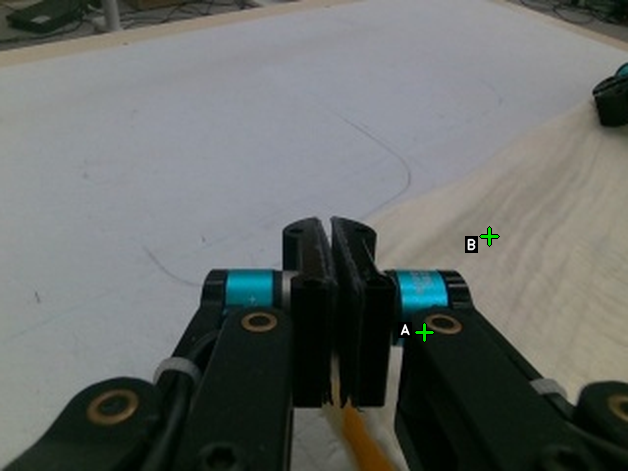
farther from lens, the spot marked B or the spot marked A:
The spot marked B.
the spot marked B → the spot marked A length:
151 mm.
